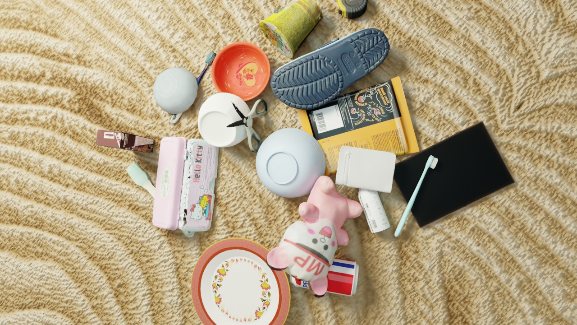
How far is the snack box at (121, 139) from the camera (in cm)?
88.0
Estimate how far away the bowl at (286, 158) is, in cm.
84.9
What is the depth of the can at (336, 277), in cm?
84.7
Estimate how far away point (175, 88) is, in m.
0.894
